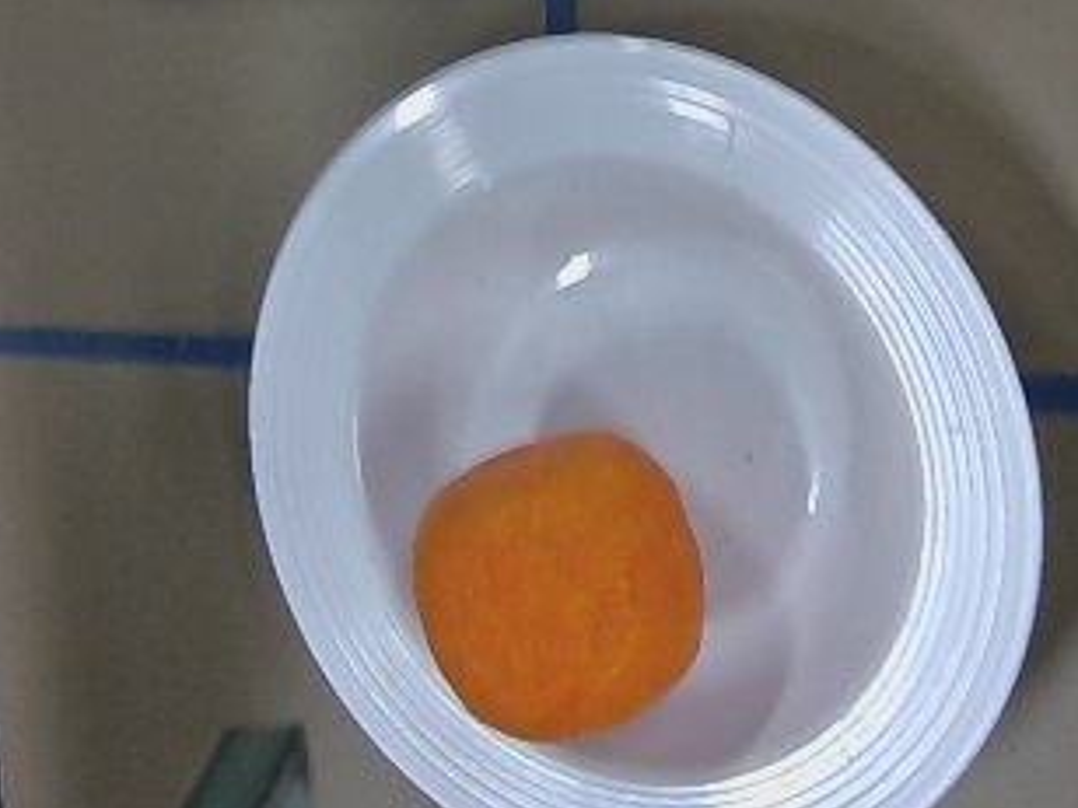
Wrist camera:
If someone assumed the plate at (x=593, y=232) was exactly as large as the orange at (x=554, y=557), would they underestimate or overestimate the size of the plate at (x=593, y=232)? Answer: underestimate
If the camera can't move and both are equally far away, which of the plate at (x=593, y=232) or the orange at (x=554, y=557) would need a more telephoto setting to fill the picture? Answer: the orange
